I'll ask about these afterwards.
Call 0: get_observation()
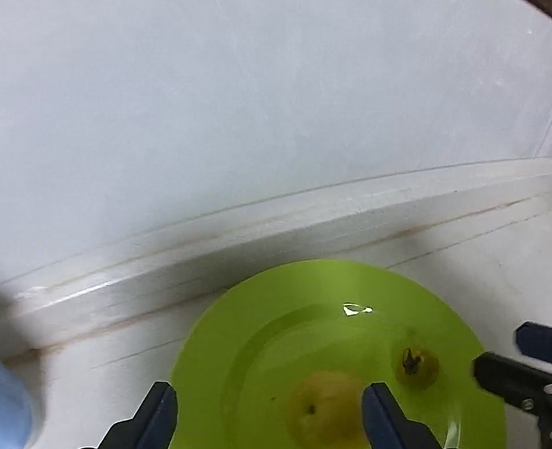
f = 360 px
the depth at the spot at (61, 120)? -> 5.9 inches
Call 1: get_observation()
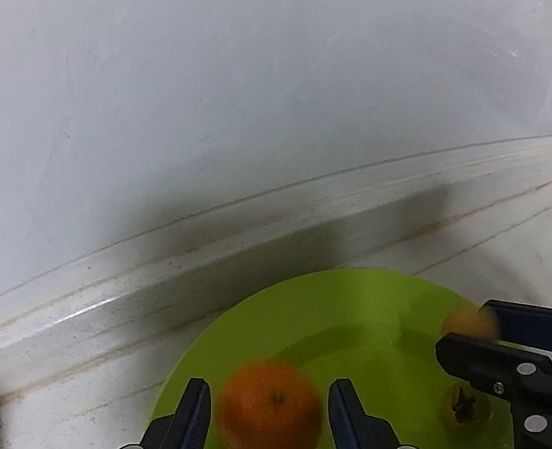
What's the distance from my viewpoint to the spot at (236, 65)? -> 5.2 inches
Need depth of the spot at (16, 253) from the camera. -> 5.1 inches
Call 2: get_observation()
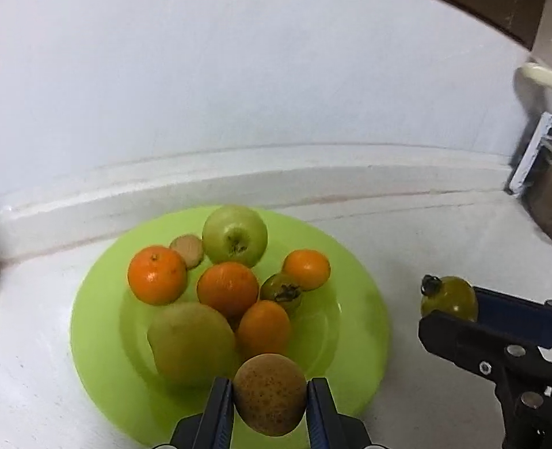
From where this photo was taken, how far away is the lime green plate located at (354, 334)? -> 9.2 inches
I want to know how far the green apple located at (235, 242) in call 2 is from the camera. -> 10.2 inches
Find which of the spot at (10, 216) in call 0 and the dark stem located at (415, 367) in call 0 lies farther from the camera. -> the dark stem located at (415, 367) in call 0
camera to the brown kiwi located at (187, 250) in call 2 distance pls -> 10.3 inches
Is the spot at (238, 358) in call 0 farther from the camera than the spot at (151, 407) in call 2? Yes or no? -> yes
